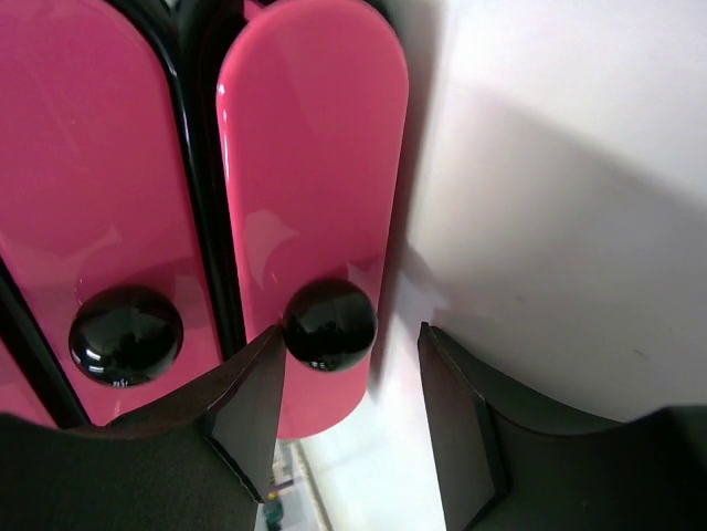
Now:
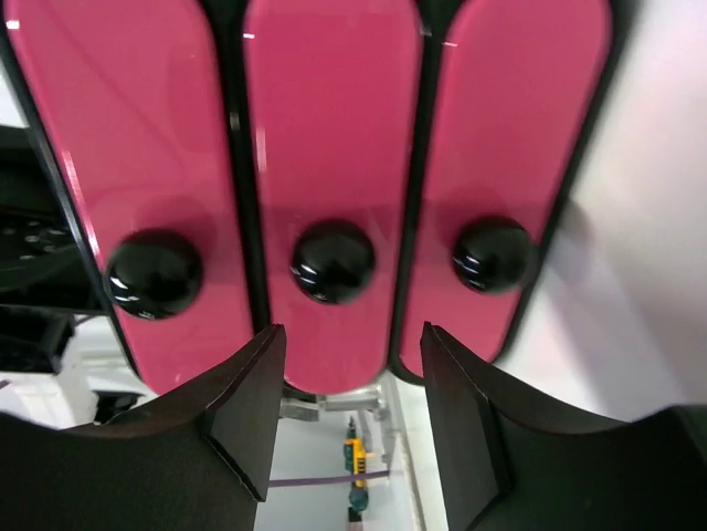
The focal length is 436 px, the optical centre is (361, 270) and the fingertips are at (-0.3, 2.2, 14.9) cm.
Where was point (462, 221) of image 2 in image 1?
[294, 286]
